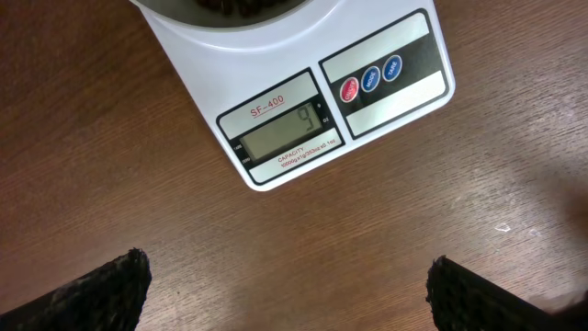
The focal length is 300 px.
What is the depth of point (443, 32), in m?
0.195
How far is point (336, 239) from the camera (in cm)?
23.8
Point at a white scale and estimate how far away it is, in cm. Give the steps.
Position in the image: (309, 81)
Edge pixels: (191, 95), (451, 95)
Size in pixels = 451 − 191 = 260 px
True size ≈ 16.6 cm
Distance = focal length × true size ÷ size in pixels = 300 × 16.6 ÷ 260 = 19.2 cm
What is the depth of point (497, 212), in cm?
23.0
